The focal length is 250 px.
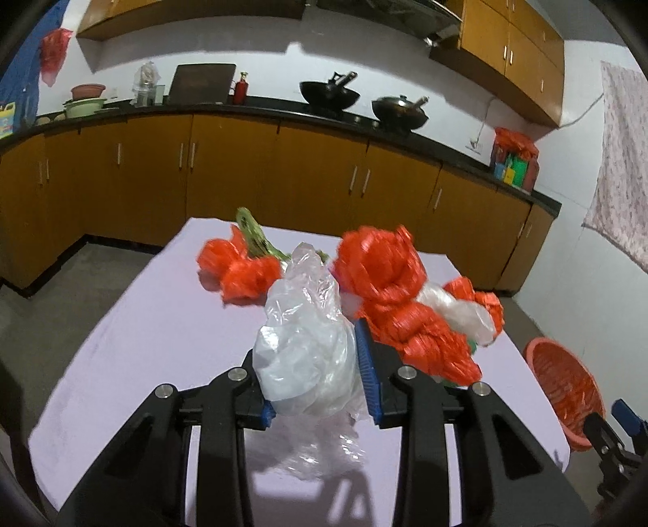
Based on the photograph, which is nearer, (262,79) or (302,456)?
(302,456)

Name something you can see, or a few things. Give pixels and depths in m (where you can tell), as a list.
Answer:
- crumpled clear plastic bag (307, 336)
- lilac-covered counter (134, 332): 0.198 m
- white bag (457, 307): 0.224 m

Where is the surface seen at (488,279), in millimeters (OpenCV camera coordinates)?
(1111, 111, 1412)

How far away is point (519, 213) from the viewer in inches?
46.17

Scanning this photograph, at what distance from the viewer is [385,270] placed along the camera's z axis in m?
0.212

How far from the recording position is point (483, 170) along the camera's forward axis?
59.92 inches

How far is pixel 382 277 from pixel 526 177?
2.015 m

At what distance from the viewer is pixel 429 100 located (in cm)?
131.4

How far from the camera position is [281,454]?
0.148 metres

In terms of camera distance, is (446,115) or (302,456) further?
(446,115)

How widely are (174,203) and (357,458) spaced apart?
1.184 metres

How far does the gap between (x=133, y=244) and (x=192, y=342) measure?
1.311 meters

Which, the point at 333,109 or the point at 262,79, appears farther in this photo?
the point at 262,79

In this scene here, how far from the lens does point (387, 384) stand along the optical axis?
72 millimetres

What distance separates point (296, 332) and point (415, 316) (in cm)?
14.2

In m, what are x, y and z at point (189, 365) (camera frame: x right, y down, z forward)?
(-0.124, 0.095, 0.194)

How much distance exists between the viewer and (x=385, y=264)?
211mm

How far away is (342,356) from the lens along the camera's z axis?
0.092 metres
